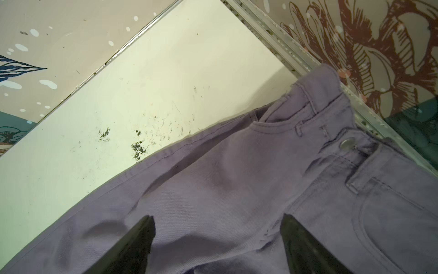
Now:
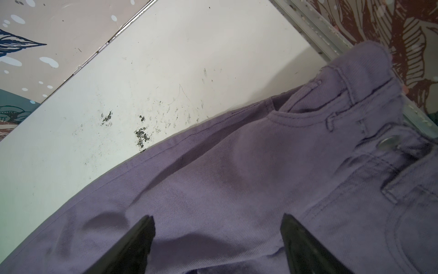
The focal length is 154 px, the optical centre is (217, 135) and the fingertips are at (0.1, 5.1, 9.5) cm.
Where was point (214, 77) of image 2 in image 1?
[203, 94]
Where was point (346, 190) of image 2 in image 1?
[318, 186]
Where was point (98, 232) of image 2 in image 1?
[98, 240]
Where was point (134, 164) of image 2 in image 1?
[133, 173]
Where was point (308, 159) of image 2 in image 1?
[283, 161]
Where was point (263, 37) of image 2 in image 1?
[244, 59]
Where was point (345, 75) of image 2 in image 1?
[307, 91]
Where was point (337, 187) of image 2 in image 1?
[311, 184]
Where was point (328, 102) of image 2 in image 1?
[295, 112]
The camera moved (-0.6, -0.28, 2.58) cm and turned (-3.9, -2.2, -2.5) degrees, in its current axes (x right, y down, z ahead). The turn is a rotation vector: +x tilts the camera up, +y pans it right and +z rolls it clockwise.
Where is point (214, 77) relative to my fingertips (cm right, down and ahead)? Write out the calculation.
In image 1: (203, 94)
Lens distortion: small
With the camera's turn undone = (203, 94) rotated by (3.9, 2.2, 2.5) degrees = (211, 82)
Shift in y = 82 − 77 = 5 px, too small to triangulate
Estimated depth ≈ 23.8 cm
Right of the camera ≈ -0.5 cm
Down from the camera ≈ -8.3 cm
Offset = (right, down, depth) − fingertips = (-0.5, -8.3, 23.8) − (0.1, 5.1, 9.5) = (-0.6, -13.4, 14.3) cm
Between the fingers? no
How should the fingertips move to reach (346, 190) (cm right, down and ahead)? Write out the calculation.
In image 1: (318, 186)
Lens distortion: small
With the camera's turn undone = (318, 186) rotated by (3.9, 2.2, 2.5) degrees = (322, 180)
Shift in x = 322 − 346 = -24 px
Pixels from centre = 322 − 217 = 105 px
Depth = (focal length × move right − pixels from centre × move ahead) / shift = (154 × (-0.6) − 105 × 2.58) / (-24) = (-92.4 − 270.9) / (-24) = -363.3 / (-24) = 15.1 cm
Right of the camera ≈ 12.7 cm
Down from the camera ≈ 5.0 cm
Offset = (right, down, depth) − fingertips = (12.7, 5.0, 15.1) − (0.1, 5.1, 9.5) = (12.6, -0.1, 5.6) cm
Between the fingers? no
